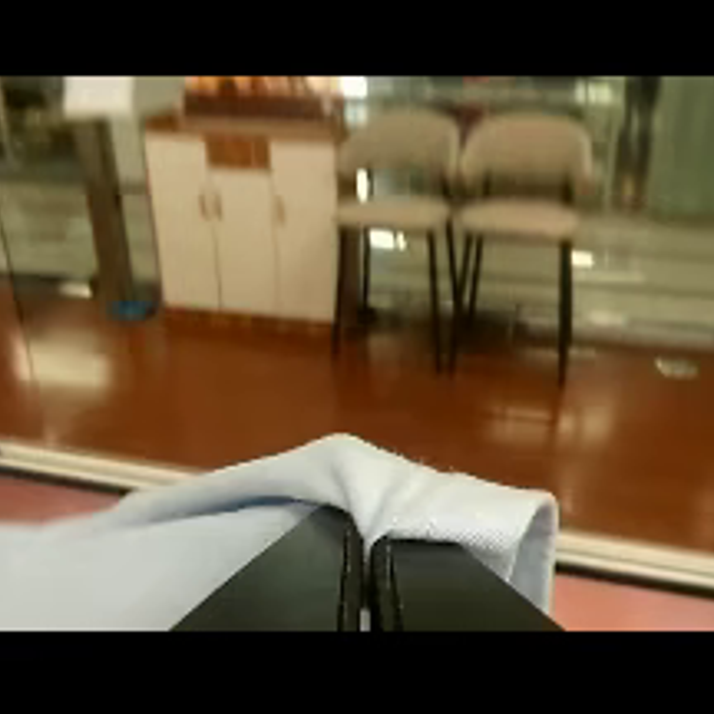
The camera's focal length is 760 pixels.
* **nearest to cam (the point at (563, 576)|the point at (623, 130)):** the point at (563, 576)
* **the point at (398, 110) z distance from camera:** 313 centimeters
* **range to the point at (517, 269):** 345 centimeters
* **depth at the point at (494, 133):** 308 centimeters
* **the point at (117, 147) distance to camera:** 347 centimeters
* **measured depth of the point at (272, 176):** 333 centimeters
